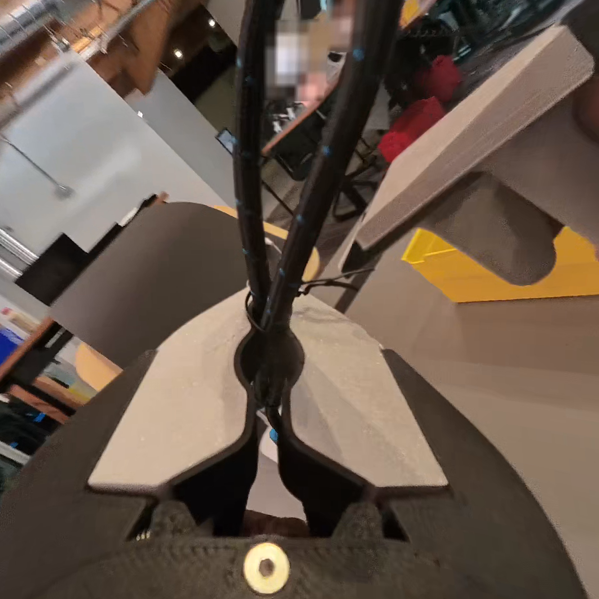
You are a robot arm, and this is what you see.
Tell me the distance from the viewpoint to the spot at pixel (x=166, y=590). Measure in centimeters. about 4.4cm
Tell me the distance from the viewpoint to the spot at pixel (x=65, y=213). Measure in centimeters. about 404.8cm
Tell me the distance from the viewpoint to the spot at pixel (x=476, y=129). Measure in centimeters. about 9.5cm
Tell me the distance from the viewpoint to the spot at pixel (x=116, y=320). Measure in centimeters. about 50.8cm
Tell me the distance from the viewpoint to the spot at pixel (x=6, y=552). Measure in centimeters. about 4.9cm
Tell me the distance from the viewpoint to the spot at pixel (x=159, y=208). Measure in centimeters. about 66.5cm
